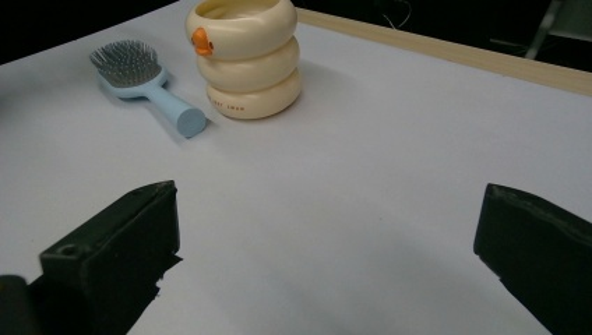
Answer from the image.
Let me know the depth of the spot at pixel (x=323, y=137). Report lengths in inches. 11.3 in
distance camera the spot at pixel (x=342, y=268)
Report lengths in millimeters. 197 mm
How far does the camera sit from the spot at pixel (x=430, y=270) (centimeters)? 19.1 cm
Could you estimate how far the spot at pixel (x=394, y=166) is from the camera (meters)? 0.254 m
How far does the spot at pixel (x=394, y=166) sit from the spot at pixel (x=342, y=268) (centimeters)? 10.2 cm
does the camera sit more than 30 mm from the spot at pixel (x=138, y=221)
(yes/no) Yes
